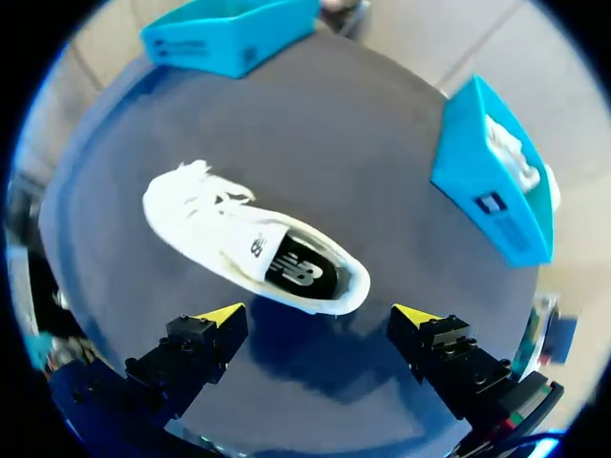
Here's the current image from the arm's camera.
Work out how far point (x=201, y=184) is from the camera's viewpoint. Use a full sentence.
Seen from the camera, point (x=201, y=184) lies at a depth of 185 mm.
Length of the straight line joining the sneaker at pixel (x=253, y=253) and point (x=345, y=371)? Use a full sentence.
The actual distance between the sneaker at pixel (x=253, y=253) and point (x=345, y=371) is close to 229 mm.
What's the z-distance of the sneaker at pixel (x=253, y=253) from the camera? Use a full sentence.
The image puts the sneaker at pixel (x=253, y=253) at a depth of 159 mm.
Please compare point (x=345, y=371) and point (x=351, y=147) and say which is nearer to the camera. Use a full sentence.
Comparing how far point (x=345, y=371) and point (x=351, y=147) are from the camera, the nearer is point (x=345, y=371).
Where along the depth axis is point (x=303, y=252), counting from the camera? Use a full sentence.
From the lens, point (x=303, y=252) is about 226 mm away.
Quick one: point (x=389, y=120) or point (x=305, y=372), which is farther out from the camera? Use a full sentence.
Between point (x=389, y=120) and point (x=305, y=372), the one that lies farther from the camera is point (x=389, y=120).
